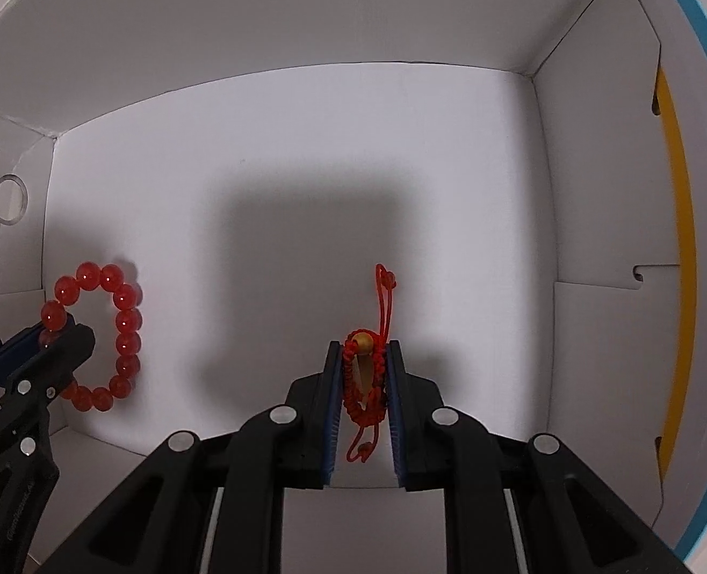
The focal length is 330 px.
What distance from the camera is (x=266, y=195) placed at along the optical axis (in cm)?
14.6

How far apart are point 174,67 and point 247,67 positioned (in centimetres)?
4.1

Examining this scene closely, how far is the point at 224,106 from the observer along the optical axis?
144mm

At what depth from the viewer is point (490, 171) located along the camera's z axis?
139mm

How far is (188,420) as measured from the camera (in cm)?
15.5

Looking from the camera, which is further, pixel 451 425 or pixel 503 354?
pixel 503 354

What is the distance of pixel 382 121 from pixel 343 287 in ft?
0.260

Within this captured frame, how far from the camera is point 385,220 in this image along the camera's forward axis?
0.469ft

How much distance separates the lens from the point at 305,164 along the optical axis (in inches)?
5.66

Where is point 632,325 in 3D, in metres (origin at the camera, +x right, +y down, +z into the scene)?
(0.096, 0.015, 0.084)

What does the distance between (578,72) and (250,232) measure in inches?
6.51

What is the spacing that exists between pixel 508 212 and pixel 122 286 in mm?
198

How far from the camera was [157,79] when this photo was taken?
131mm

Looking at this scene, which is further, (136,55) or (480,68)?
(480,68)

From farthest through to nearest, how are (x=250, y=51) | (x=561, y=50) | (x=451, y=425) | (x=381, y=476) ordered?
(x=381, y=476) → (x=250, y=51) → (x=561, y=50) → (x=451, y=425)

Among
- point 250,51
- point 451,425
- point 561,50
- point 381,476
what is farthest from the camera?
point 381,476

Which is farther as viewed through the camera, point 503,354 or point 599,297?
point 503,354

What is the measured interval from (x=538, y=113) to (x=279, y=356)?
0.587 ft

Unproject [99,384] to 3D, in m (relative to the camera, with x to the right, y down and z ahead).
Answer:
(-0.162, 0.064, 0.158)

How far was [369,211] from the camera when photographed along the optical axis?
5.64 inches

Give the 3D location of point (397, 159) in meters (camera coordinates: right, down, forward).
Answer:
(0.020, -0.058, 0.141)

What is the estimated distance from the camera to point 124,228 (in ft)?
0.497
